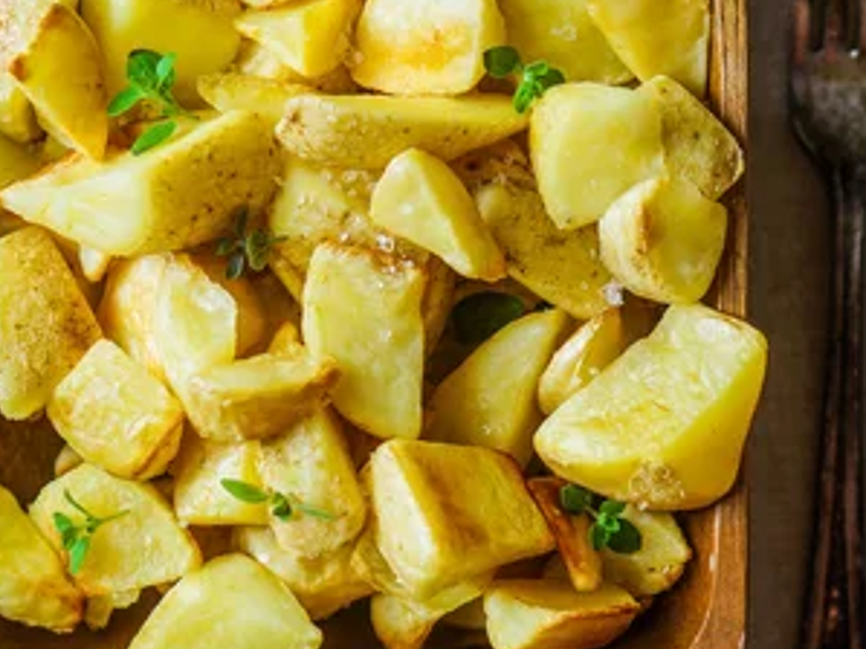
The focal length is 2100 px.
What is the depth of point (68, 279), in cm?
41.0
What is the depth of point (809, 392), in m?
0.456
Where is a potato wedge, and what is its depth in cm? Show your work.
Position in the image: (157, 189)
Edges: (24, 218), (276, 160)
Apparent size = sqrt((276 - 24)**2 + (218 - 160)**2) = 259 px
True size ~ 4.8 cm
Depth = focal length * true size / apparent size = 2100 * 4.8 / 259 = 38.9 cm
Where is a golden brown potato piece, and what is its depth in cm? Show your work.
Position in the image: (392, 126)
Edges: (276, 131), (525, 120)
Apparent size = sqrt((525 - 276)**2 + (131 - 120)**2) = 249 px
True size ~ 4.7 cm
Depth = focal length * true size / apparent size = 2100 * 4.7 / 249 = 39.6 cm
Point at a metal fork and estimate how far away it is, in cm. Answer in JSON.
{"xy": [850, 157], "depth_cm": 44.9}
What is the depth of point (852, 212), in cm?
45.0
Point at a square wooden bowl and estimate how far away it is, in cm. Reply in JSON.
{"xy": [27, 450], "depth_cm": 43.1}
